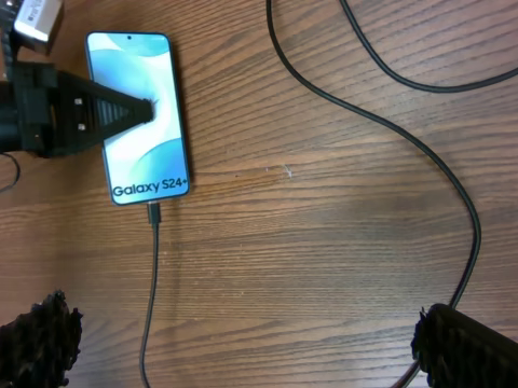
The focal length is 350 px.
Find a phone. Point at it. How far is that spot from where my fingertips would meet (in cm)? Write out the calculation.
Where the fingertips would meet: pixel (255, 321), depth ≈ 9.5 cm
Phone: pixel (131, 55), depth ≈ 32.5 cm
Ahead = object depth − fingertip depth = 32.5 − 9.5 = 23.0 cm
Right of the fingertips ≈ -11.6 cm
Down from the fingertips ≈ -16.3 cm
Straight-line distance = √(ahead² + right² + down²) = √(23.0² + (-11.6)² + (-16.3)²) = 30.5 cm
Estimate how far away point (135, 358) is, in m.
0.432
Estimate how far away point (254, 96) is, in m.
0.332
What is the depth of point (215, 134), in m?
0.352
